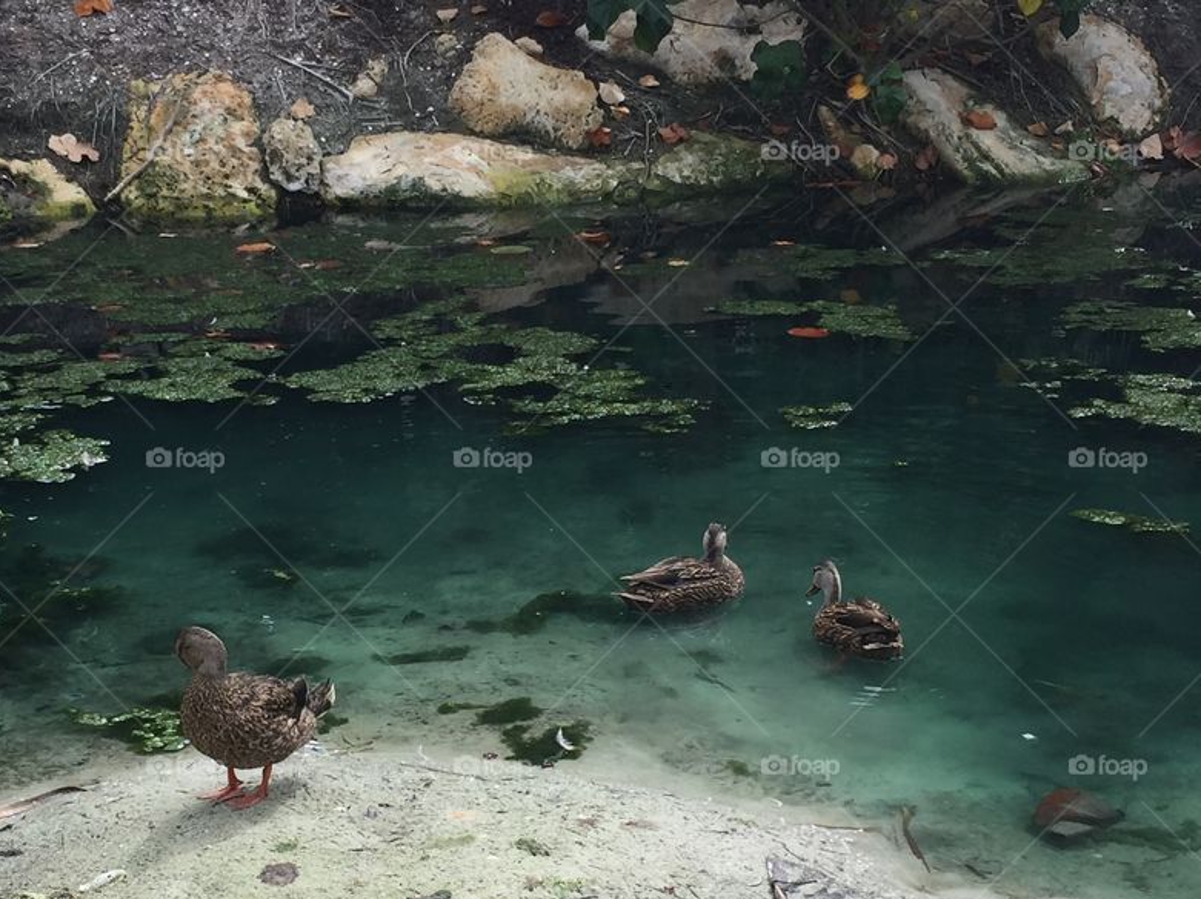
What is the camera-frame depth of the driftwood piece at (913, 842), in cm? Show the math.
Opposite edges: (908, 805), (926, 871)
Physical span across the line of sight ≈ 22.1 cm
Span in pixels = √((926 - 908)² + (871 - 805)²) = 68 px
Focal length ≈ 1540 px
Depth = focal length · physical span / span in pixels = 1540 · 22.1 / 68 = 500.5 cm
